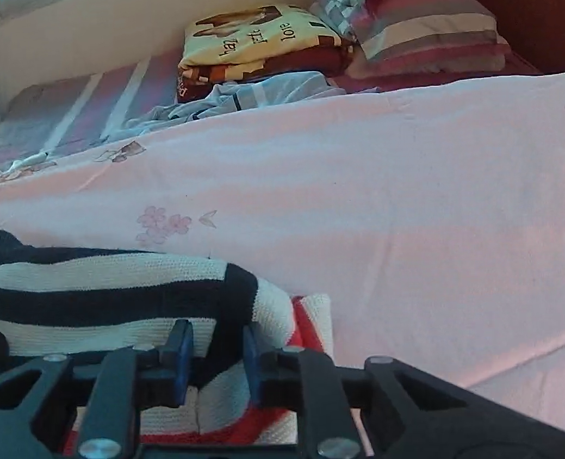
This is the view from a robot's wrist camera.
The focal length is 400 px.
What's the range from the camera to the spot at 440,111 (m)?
0.324

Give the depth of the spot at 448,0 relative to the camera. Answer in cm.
94.0

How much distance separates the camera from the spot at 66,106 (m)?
1.236

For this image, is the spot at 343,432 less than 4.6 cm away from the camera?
Nope.

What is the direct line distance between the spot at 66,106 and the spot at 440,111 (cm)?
131.8

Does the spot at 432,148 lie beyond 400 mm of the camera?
Nope.

